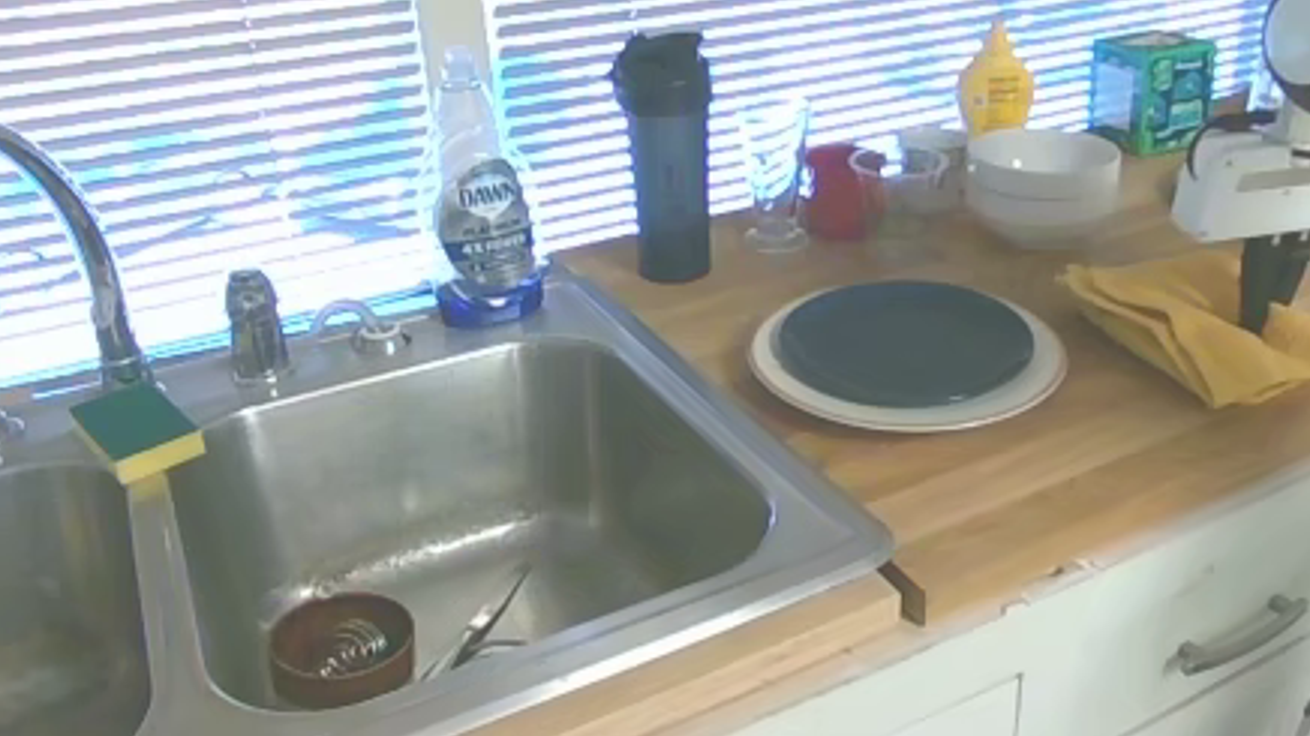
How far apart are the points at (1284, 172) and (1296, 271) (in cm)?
9.6
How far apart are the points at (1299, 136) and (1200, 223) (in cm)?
9.3
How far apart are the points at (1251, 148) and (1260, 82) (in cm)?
5.3
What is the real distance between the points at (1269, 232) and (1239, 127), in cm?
9.6
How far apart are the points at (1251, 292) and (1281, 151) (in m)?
0.131
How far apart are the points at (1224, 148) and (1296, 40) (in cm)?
13.8
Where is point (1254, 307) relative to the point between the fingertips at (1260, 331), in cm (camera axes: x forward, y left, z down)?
-1.6, 1.2, -2.0
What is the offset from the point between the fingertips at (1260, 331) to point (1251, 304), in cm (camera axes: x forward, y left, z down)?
-1.3, 1.3, -2.2
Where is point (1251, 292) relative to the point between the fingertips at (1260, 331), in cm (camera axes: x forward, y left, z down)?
-1.8, 1.5, -3.2
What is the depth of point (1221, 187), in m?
0.890
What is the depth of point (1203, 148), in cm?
88.8
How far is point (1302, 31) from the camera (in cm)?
74.8
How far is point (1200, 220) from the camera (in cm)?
89.8
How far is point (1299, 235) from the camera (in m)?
0.944
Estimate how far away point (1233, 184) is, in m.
0.893
